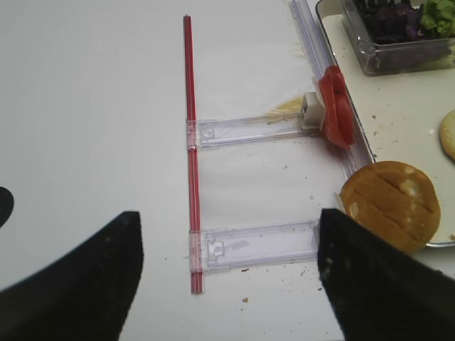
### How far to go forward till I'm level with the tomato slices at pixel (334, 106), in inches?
Roughly 9.4 inches.

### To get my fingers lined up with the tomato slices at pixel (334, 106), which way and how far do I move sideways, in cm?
Close to 10.7 centimetres to the right.

